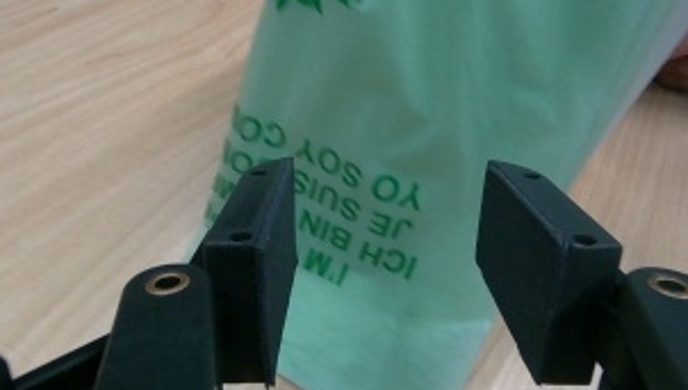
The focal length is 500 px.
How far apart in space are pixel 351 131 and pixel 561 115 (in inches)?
2.34

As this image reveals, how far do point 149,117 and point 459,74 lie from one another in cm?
15.8

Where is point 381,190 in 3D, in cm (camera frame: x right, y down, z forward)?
(1.1, -0.1, 14.9)

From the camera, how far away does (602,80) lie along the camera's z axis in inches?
5.26

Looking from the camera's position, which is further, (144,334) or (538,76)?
(538,76)

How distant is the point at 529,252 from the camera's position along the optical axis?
0.265 feet

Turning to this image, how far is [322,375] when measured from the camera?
161mm

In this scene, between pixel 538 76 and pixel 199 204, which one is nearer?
pixel 538 76

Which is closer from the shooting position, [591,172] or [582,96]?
[582,96]

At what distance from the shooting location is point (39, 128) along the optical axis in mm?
219

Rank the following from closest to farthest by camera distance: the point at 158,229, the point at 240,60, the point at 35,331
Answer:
the point at 35,331 < the point at 158,229 < the point at 240,60

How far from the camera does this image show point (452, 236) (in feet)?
0.50

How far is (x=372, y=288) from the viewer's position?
16.5 centimetres

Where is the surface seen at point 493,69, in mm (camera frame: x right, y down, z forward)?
(41, -35, 136)

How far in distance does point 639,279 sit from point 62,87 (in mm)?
256

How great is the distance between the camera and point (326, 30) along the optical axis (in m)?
0.14

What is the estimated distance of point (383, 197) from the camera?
0.492 ft

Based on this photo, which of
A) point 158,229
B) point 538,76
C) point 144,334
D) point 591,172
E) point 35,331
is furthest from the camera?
point 591,172

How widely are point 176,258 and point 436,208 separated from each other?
0.10 metres

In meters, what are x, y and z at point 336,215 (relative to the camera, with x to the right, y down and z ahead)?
(-0.003, 0.006, 0.157)

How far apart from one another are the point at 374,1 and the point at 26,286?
148 millimetres

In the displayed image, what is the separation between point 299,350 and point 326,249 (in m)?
0.03

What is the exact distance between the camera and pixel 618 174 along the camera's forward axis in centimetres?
25.1
